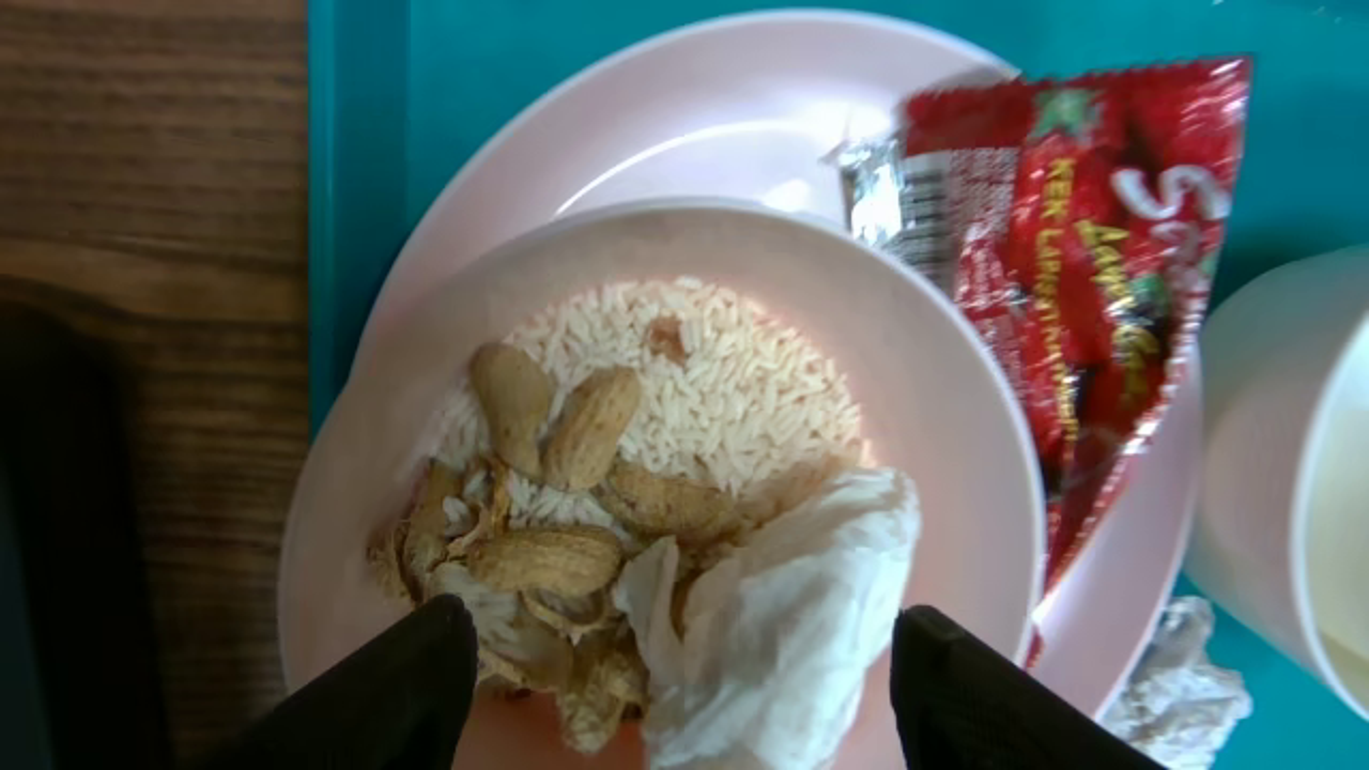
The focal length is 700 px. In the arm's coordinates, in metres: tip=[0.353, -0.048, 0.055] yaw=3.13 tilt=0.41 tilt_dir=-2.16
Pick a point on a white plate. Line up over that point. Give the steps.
White plate: at (711, 114)
Spot straight below the gripper: (647, 561)
Gap right in the picture ~ 0.017 m
Gap up in the picture ~ 0.082 m
Picture right, in the arm's axes = (cos(yaw), sin(yaw)) = (cos(3.13), sin(3.13)) = (-1.000, 0.012)
Picture up, in the arm's axes = (-sin(yaw), cos(yaw)) = (-0.012, -1.000)
Move = gap right * picture right + gap up * picture up = 0.017 * (-1.000, 0.012) + 0.082 * (-0.012, -1.000) = (-0.018, -0.082) m
Goal = tip + move = (0.353, -0.048) + (-0.018, -0.082) = (0.335, -0.130) m
Distance to move = sqrt((-0.018)**2 + (-0.082)**2) = 0.084 m
Lined up to begin with (within 0.02 m)? 0.084 >= 0.02, so no
